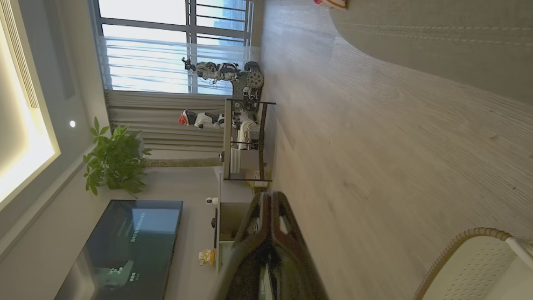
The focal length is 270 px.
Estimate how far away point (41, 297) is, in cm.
206.1
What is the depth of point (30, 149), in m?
3.00
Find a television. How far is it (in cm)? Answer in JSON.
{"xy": [123, 255], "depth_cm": 235.8}
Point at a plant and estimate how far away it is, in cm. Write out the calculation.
Pixel: (115, 162)
Edges: (85, 155), (145, 161)
Size in the image = √((145 − 85)² + (161 − 155)²) = 60 px
Physical size ≈ 76.4 cm
Depth = focal length × physical size / size in the image = 270 × 76.4 / 60 = 343.8 cm
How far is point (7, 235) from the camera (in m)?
2.50
